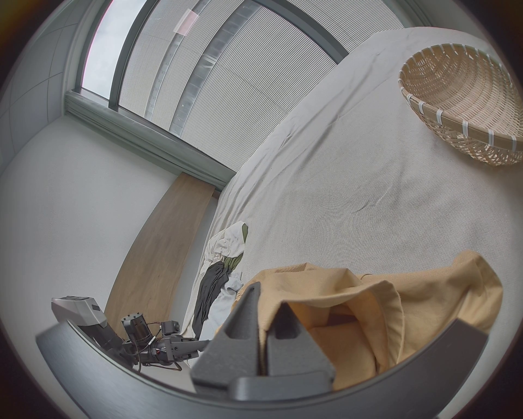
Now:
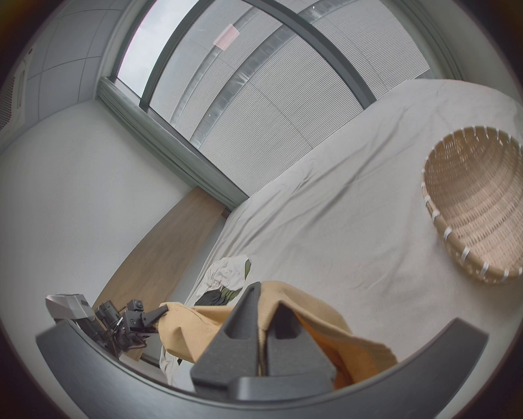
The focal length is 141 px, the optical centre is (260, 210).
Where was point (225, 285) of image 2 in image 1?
[227, 255]
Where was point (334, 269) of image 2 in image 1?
[333, 199]
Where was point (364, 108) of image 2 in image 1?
[337, 63]
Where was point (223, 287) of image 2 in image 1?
[225, 258]
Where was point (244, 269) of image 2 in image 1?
[242, 233]
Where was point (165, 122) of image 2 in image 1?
[138, 116]
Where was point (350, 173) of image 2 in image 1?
[331, 115]
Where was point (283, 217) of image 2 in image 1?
[272, 174]
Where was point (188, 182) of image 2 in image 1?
[173, 171]
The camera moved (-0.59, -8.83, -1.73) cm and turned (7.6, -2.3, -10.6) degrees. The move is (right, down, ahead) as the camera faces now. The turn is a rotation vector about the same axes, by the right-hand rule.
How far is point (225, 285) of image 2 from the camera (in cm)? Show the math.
Match in image 1: (227, 255)
Lens distortion: too large to triangulate
Depth ≈ 53.4 cm
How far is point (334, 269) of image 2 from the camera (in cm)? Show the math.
Match in image 1: (333, 199)
Lens distortion: too large to triangulate
Depth ≈ 27.2 cm
